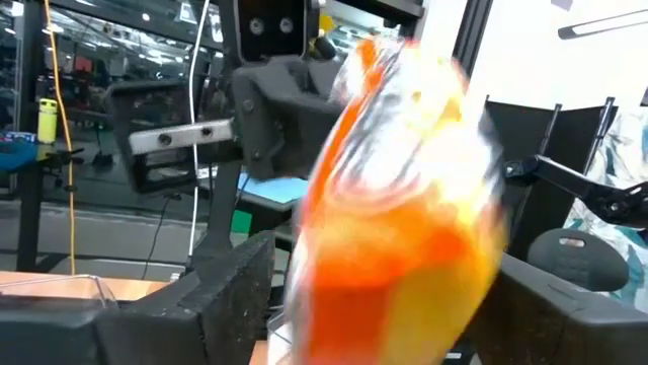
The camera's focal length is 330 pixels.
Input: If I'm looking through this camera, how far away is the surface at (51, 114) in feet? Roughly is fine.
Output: 6
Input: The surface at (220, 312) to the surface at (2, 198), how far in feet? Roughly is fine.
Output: 12
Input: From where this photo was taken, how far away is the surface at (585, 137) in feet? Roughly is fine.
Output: 7
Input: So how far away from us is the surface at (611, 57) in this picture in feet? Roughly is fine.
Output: 8
